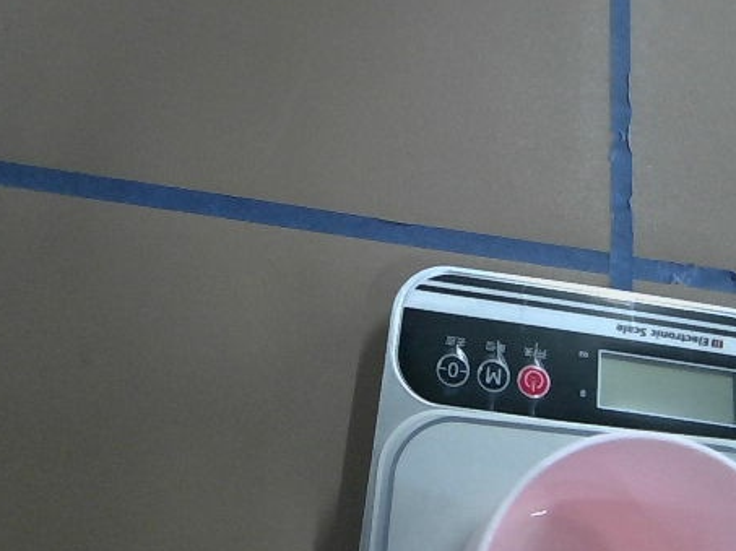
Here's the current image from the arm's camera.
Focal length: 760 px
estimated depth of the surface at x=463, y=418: 25.3 centimetres
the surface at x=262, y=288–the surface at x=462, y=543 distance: 11.9 centimetres
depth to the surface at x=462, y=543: 24.2 centimetres
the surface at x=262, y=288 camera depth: 29.4 centimetres
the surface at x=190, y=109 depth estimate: 31.6 centimetres
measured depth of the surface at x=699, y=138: 32.6 centimetres
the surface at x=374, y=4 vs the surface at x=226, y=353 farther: the surface at x=374, y=4
